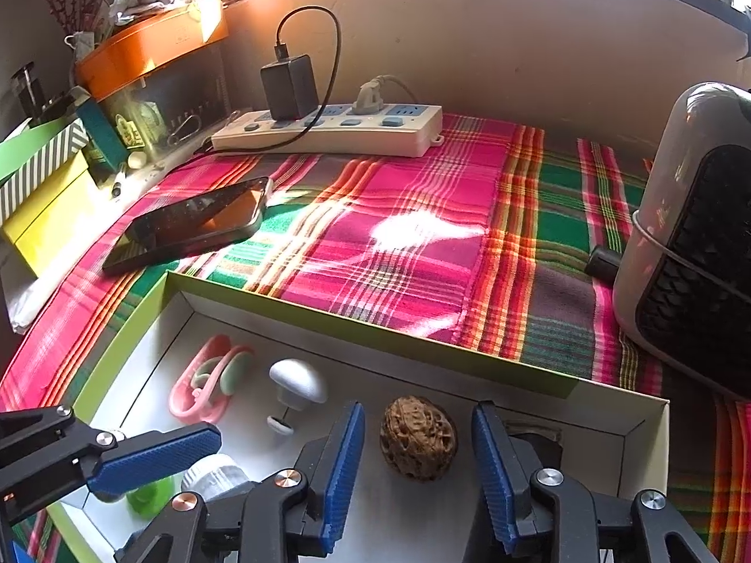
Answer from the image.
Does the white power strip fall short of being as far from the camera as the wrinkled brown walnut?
no
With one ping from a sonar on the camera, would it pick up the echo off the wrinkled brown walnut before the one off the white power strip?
yes
